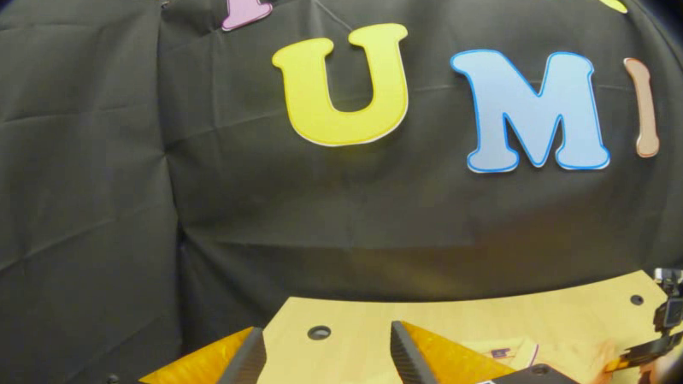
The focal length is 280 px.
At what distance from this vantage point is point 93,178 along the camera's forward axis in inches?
21.66

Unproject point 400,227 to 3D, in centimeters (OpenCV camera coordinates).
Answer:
(15.7, 10.4, 70.6)

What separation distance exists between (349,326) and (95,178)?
34.18 inches

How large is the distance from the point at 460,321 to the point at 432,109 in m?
0.63

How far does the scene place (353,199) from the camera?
732 millimetres

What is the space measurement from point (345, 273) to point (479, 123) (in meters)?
0.60

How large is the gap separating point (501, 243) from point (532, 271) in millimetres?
162

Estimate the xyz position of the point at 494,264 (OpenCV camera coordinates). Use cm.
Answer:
(43.3, 22.3, 65.7)

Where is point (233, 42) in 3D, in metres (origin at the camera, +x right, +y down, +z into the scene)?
(-0.358, -0.595, 0.761)

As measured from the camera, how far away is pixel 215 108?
30.61 inches

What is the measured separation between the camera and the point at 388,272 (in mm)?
723

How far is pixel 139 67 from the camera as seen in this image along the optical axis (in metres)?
0.71

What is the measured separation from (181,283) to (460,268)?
0.93m

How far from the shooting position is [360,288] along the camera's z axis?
2.458 ft

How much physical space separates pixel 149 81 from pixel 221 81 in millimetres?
336

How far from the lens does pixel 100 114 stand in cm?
57.2

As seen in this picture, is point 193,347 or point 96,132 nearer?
point 96,132

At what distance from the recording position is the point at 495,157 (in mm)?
634

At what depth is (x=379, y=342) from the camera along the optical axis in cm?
55.3
